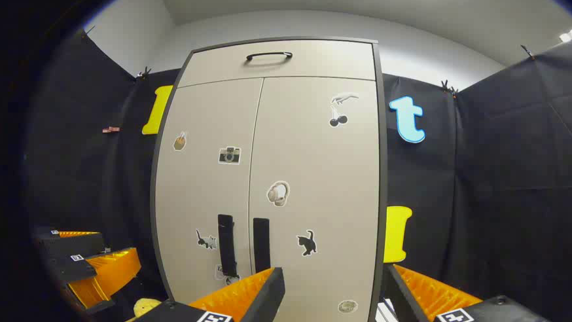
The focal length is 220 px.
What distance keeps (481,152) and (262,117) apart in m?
0.927

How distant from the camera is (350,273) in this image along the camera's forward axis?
0.343 meters

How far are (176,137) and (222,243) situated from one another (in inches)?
12.77

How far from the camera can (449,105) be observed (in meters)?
0.887

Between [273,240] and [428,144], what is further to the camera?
[428,144]

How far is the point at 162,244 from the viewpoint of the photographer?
1.477 feet

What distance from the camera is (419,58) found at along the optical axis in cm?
104.3

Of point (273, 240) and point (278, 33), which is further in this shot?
point (278, 33)

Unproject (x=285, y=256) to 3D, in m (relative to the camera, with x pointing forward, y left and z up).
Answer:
(0.377, 0.009, -0.211)

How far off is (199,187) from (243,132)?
174mm

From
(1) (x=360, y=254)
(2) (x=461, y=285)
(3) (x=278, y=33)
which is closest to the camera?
(1) (x=360, y=254)

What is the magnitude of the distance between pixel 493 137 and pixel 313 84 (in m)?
0.826

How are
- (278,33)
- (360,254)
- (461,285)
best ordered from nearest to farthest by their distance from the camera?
(360,254)
(461,285)
(278,33)

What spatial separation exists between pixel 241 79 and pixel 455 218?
1080 mm

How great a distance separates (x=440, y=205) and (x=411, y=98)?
2.133 ft

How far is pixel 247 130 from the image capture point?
456 millimetres

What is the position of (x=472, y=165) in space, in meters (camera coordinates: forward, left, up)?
(0.681, -0.842, -0.005)

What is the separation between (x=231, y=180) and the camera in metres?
0.435

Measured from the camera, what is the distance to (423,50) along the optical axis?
107.2 centimetres

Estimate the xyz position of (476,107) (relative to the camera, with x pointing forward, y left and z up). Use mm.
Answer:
(693, -917, 337)

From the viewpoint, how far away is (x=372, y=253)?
1.123 feet

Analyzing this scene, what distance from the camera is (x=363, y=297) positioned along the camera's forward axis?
32.5 centimetres

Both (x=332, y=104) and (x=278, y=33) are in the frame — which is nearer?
(x=332, y=104)
